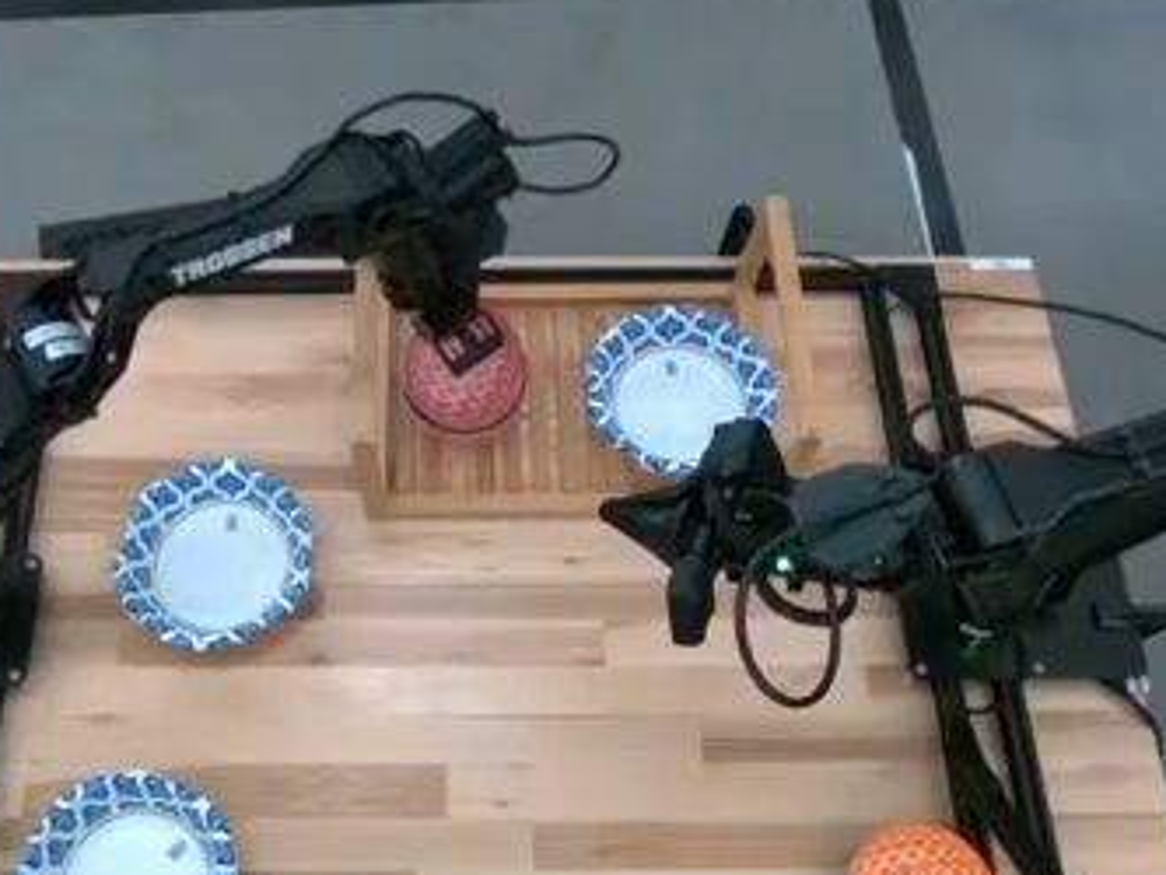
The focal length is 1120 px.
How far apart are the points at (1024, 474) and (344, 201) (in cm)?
47.6
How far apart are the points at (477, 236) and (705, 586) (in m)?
0.379
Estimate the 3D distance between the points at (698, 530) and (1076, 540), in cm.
32.9
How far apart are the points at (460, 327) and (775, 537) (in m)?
0.335
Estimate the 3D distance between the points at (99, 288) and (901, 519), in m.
0.522
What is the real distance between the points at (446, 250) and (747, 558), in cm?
35.2
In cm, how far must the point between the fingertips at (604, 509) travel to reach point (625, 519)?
2.7
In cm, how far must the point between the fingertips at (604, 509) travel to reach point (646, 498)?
3.2
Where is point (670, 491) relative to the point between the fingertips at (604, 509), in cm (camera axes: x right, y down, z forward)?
4.4, -1.4, -2.1
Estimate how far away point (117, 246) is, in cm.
75.2
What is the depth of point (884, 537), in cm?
62.4
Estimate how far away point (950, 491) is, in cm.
69.0
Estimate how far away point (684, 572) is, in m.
0.694
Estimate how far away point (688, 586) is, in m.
0.686
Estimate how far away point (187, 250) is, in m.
0.757
